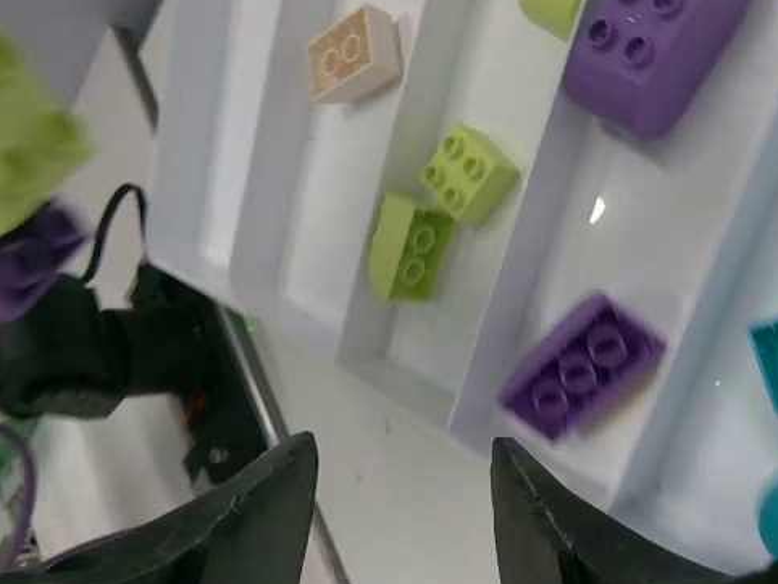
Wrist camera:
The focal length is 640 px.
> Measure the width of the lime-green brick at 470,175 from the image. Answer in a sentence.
A grasp on the lime-green brick at 470,175 requires a jaw opening of about 3.7 cm.
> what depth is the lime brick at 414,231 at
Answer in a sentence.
The lime brick at 414,231 sits 29.5 cm from the camera.
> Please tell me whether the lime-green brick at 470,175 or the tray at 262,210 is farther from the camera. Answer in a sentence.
Looking at the lime-green brick at 470,175 and the tray at 262,210, the one further back is the tray.
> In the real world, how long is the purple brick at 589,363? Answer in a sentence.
At its longest, the purple brick at 589,363 measures roughly 5.9 cm.
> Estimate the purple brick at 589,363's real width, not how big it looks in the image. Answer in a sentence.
The width across the purple brick at 589,363 works out to 3.7 cm.
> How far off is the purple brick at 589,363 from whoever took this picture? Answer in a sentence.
The camera is separated from the purple brick at 589,363 by 24.6 cm.
